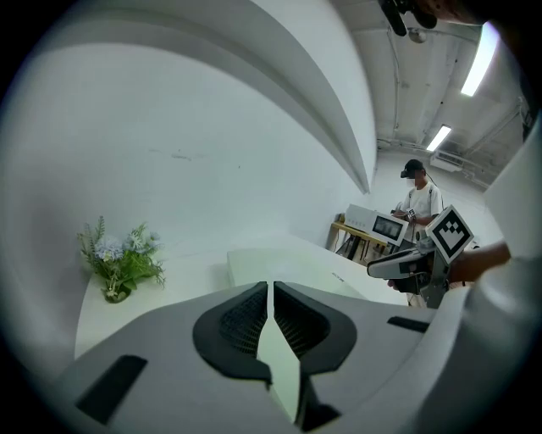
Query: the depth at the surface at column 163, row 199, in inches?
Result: approximately 10.2 in
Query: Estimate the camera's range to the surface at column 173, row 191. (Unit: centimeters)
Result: approximately 27.2 cm
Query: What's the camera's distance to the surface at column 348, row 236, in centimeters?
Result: approximately 278.2 cm
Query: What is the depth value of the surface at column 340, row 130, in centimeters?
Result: approximately 73.7 cm
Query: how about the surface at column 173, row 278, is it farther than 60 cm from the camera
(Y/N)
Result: N
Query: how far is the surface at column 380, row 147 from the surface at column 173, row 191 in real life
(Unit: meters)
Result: approximately 5.370 m
